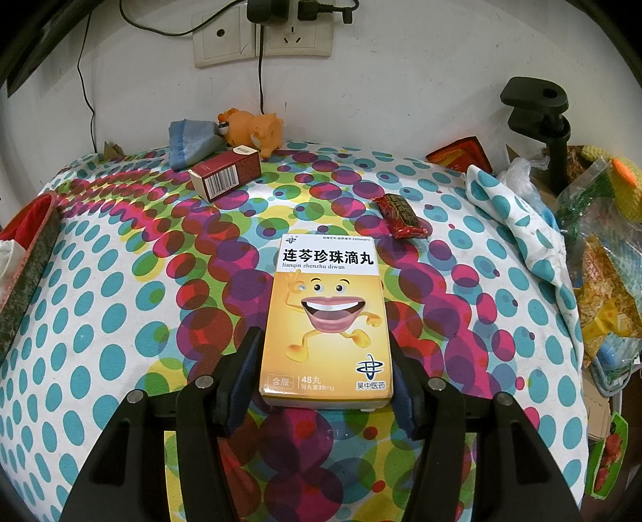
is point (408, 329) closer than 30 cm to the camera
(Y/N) Y.
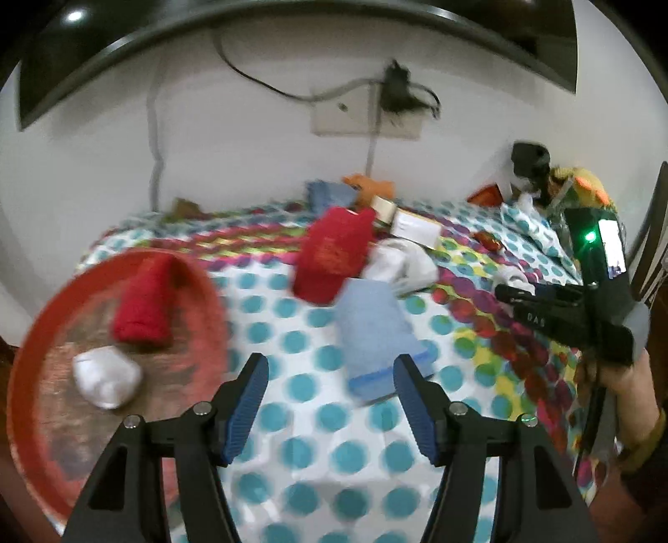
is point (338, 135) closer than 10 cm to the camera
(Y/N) N.
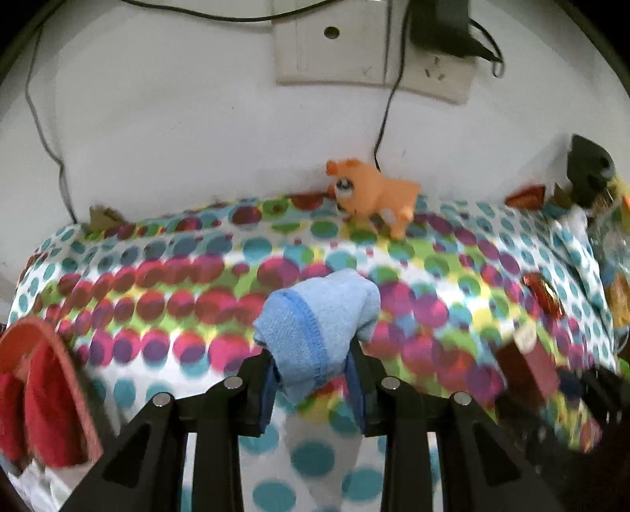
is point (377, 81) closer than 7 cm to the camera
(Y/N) N.
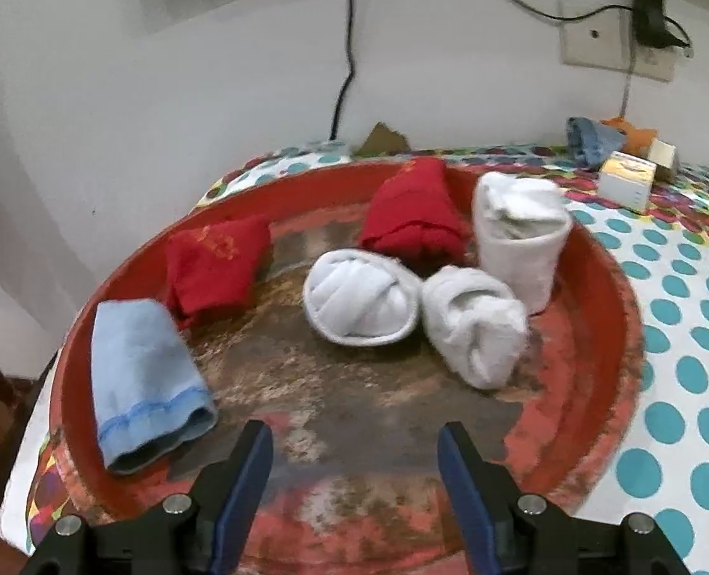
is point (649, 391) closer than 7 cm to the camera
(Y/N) N.
